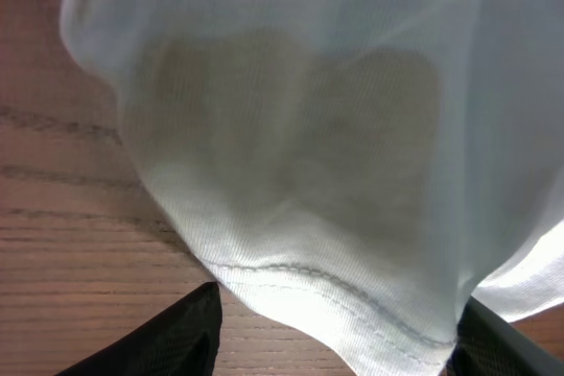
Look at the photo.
Distance from the claw tips to the cloth near [370, 139] is estimated at 54 mm.
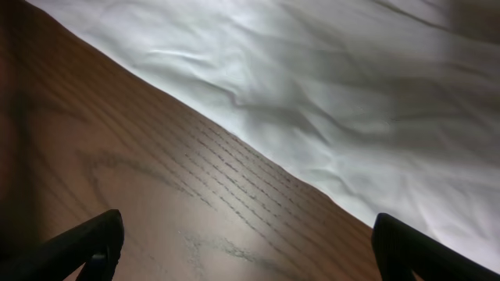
Distance from the claw tips to the white cloth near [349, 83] is estimated at 101 mm.
